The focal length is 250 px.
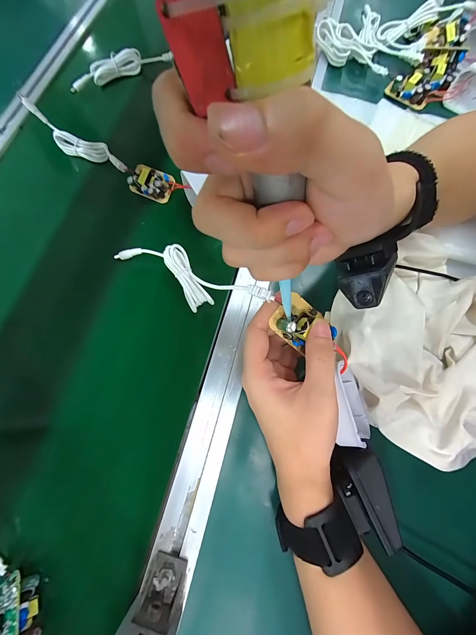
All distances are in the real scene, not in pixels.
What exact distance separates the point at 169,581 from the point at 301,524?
128 mm

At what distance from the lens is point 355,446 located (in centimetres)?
20.6

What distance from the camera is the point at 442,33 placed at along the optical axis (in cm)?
37.6

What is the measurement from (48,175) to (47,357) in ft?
0.99

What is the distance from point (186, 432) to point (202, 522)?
76 millimetres

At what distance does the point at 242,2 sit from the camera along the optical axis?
0.210 feet

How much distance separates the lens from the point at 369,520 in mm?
190

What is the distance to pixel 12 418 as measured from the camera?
315 millimetres

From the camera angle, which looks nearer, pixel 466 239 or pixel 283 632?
pixel 283 632

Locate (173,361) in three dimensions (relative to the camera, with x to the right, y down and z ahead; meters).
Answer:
(-0.106, 0.072, 0.419)

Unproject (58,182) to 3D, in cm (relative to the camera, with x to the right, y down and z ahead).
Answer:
(-29.5, -22.2, 41.6)

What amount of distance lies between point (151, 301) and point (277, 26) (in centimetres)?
40.2

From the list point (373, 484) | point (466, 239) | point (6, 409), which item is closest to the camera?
point (373, 484)

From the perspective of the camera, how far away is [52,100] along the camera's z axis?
58.5cm

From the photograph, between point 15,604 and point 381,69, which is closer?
point 15,604

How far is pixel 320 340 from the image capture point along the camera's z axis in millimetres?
191

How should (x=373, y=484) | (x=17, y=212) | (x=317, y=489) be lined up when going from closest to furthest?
(x=317, y=489) → (x=373, y=484) → (x=17, y=212)

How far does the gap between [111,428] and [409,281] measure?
1.339ft

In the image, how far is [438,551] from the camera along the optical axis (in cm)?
21.5

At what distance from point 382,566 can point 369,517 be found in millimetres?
45

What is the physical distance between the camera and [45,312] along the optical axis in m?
0.38

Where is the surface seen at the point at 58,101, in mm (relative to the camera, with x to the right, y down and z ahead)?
(-419, -504, 589)
